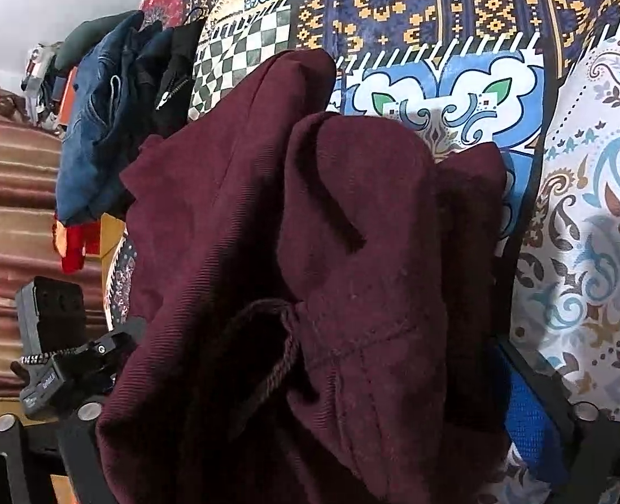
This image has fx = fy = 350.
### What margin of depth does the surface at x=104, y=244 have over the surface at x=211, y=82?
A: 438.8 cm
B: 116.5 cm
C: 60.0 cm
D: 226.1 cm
C

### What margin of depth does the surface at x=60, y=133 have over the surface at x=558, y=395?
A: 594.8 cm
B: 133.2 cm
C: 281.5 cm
B

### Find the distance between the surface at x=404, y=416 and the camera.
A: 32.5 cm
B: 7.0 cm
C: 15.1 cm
B

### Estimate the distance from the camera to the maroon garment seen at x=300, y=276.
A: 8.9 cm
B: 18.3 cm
A

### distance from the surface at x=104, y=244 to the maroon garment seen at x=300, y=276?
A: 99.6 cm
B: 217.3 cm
A

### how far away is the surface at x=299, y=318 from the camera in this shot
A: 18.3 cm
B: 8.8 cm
B

